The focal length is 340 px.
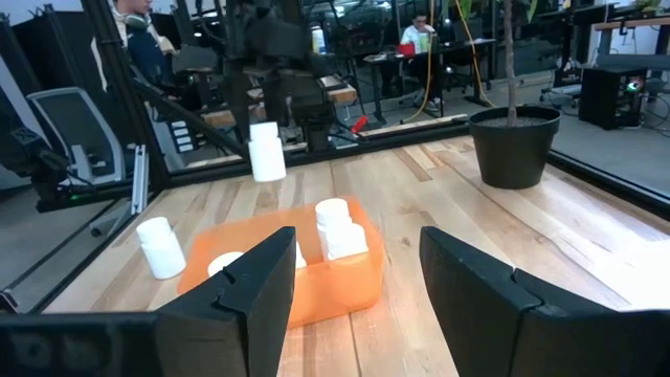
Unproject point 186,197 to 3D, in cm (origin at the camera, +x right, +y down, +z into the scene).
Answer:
(-29.4, 1.8, 69.4)

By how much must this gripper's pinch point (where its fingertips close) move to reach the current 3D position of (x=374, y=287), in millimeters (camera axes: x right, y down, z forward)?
(30, 74, 208)

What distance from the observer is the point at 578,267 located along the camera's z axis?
1.096ft

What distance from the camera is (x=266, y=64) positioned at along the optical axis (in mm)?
400

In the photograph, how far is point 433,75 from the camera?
3548mm

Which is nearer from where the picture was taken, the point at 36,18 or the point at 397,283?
the point at 397,283

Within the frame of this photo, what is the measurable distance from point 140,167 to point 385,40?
334.1 centimetres

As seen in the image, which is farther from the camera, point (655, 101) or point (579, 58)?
point (579, 58)

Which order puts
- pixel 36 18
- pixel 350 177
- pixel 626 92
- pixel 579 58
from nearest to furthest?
pixel 350 177
pixel 626 92
pixel 36 18
pixel 579 58

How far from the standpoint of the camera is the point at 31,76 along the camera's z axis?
3.204m

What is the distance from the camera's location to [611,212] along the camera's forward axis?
40.8 centimetres

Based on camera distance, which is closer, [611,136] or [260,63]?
[260,63]

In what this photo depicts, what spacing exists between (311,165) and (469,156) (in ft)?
1.054

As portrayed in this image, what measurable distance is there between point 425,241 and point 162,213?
639 millimetres

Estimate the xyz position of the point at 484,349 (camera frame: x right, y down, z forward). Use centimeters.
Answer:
(3.2, 3.4, 7.1)

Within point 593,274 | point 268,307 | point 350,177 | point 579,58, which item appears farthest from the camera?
point 579,58

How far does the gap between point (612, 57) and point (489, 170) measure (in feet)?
11.054

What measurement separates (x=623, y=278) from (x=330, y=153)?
54.3 centimetres

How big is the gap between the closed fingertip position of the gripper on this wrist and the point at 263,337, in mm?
46

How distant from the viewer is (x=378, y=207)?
1.697 ft

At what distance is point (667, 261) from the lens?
1.056 ft

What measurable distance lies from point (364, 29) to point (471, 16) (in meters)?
1.131

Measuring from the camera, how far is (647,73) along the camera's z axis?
2661mm

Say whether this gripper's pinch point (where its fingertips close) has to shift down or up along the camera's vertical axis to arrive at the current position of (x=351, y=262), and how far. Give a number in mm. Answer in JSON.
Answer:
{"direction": "down", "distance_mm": 45}

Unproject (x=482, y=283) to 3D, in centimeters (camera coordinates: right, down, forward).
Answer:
(3.1, 2.0, 7.0)

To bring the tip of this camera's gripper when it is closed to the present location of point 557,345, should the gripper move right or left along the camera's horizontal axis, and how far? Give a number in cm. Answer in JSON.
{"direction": "right", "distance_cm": 2.4}

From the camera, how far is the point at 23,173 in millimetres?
718
